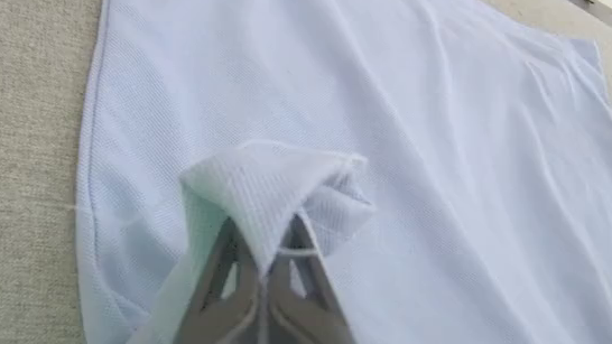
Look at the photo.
Operator: Can you tell how far the surface at x=147, y=20 is from the camera in m?
Robot: 0.215 meters.
Operator: Between the surface at x=324, y=336 and the surface at x=541, y=3, what's the distance in m?
Robot: 0.538 meters.
Operator: Distance from the surface at x=267, y=235 to the surface at x=271, y=114 in m?
Robot: 0.150 meters.
Operator: please estimate depth for the surface at x=267, y=235
(in m)
Robot: 0.089 meters.
Operator: Which sits closer to the camera, the surface at x=404, y=326 or the surface at x=541, y=3, in this frame?
Robot: The surface at x=404, y=326.
